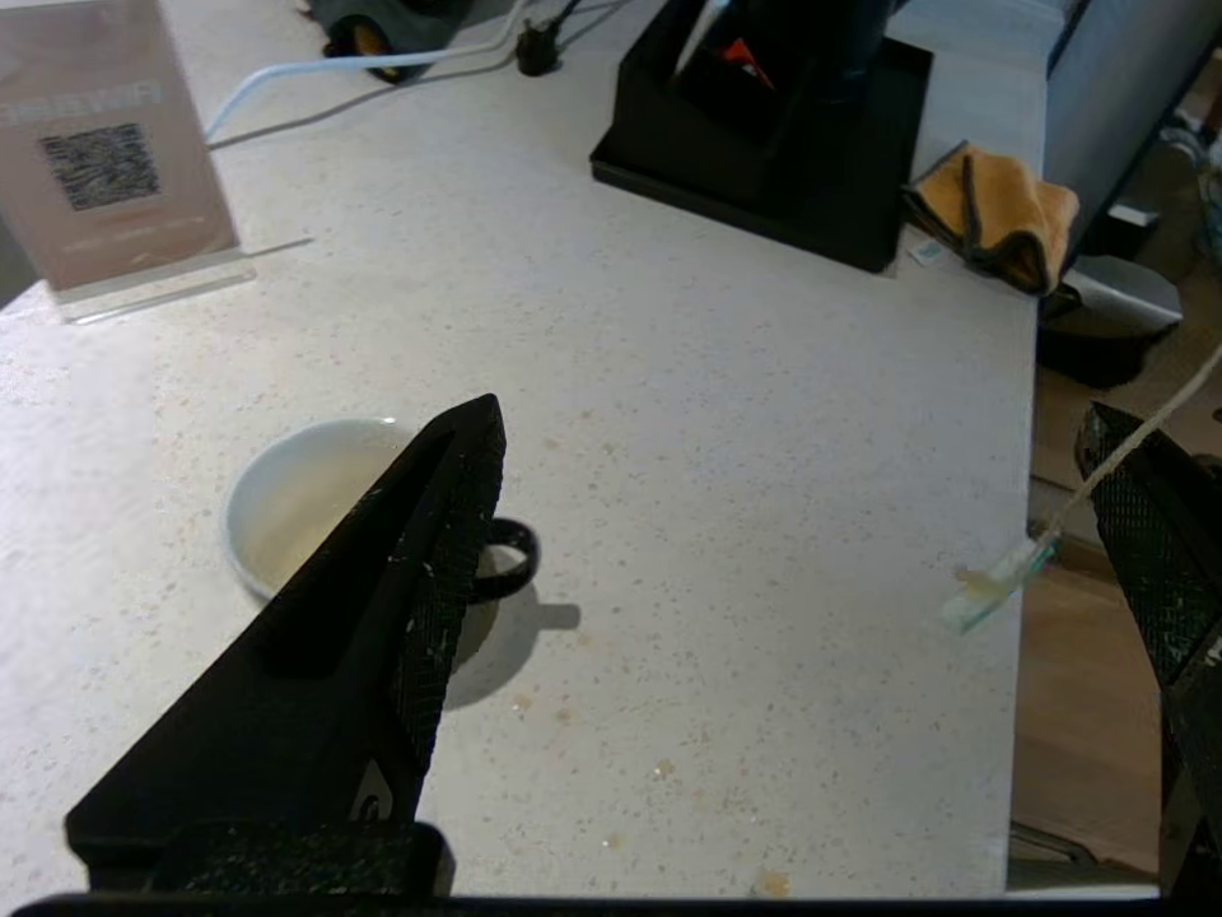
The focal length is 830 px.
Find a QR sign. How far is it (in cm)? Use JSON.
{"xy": [103, 167], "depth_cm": 41.7}
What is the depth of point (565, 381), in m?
0.503
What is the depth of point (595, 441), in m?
0.484
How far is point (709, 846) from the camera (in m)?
0.370
